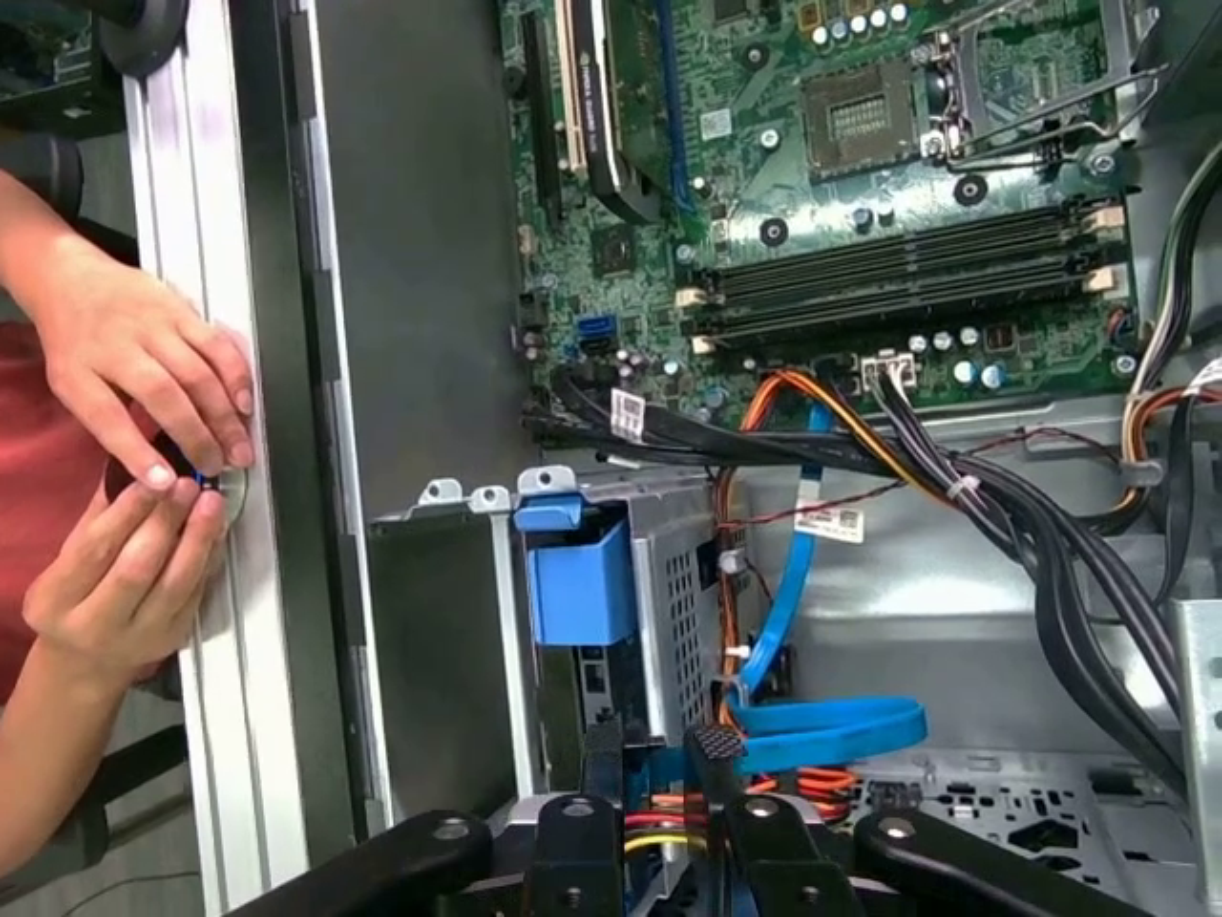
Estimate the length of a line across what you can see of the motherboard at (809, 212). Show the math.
Real span ≈ 24.6 cm
Opposite edges: (518, 212), (1125, 212)
Span in the image = 1125 - 518 = 607 px
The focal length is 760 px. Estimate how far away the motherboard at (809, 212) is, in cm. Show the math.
Distance from the camera = focal length × real span / span in the image = 760 × 24.6 / 607 = 30.8 cm
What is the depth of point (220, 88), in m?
0.47
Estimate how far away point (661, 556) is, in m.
0.22
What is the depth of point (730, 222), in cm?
32.4
